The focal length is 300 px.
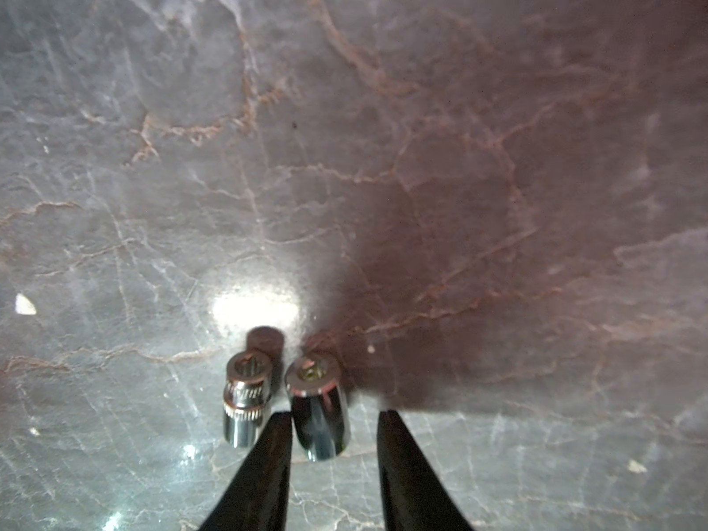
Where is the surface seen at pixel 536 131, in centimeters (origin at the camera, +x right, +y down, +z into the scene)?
(4.3, -3.0, 7.5)

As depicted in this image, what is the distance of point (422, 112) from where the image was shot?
0.07m

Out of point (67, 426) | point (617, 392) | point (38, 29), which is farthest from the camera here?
point (67, 426)

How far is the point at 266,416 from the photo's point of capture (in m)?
0.10

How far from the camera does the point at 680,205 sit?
79mm

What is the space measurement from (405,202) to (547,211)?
0.04 m

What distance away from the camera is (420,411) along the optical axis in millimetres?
106

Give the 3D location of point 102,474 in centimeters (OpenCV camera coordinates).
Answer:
(-11.6, 9.0, 12.9)

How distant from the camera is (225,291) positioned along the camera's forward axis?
0.308 feet

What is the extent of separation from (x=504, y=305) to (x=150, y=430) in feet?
0.46

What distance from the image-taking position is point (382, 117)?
0.245 feet

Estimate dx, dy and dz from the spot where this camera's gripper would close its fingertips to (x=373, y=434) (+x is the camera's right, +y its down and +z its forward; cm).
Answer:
(1.4, 0.8, 1.5)

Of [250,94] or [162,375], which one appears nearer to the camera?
[250,94]

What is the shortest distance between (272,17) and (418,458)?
10.5cm

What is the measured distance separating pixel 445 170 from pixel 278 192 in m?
0.04

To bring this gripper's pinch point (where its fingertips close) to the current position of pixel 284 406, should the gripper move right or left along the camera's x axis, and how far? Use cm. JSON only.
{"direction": "left", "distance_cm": 1.8}

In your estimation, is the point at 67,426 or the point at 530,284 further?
the point at 67,426

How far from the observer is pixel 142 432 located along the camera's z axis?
4.66 inches

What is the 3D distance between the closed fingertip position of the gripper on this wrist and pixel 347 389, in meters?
0.01

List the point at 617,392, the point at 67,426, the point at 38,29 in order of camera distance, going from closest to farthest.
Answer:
the point at 38,29 → the point at 617,392 → the point at 67,426

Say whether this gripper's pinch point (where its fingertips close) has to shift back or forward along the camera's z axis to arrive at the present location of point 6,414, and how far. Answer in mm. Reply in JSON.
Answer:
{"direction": "forward", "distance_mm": 25}

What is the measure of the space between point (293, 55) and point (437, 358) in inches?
3.55

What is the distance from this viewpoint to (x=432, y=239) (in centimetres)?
8.5

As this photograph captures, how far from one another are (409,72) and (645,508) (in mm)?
156

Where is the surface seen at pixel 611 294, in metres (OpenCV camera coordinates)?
(0.070, 0.007, 0.088)

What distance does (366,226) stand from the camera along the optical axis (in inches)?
3.33

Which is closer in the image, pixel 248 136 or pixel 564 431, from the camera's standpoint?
pixel 248 136
